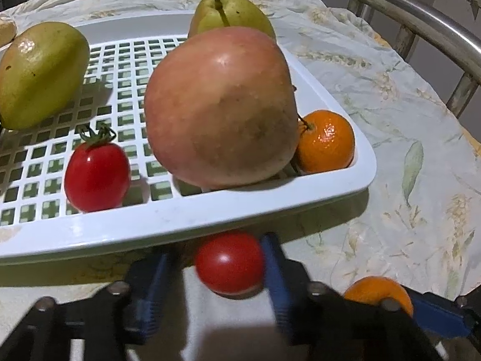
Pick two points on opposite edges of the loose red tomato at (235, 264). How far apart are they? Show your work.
Actual span ≈ 2.9 cm
Edge pixels: (196, 273), (264, 259)
Span in the image = √((264 - 196)² + (273 - 259)²) = 69 px
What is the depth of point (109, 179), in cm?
10.3
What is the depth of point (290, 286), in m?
0.082
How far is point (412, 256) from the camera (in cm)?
12.5
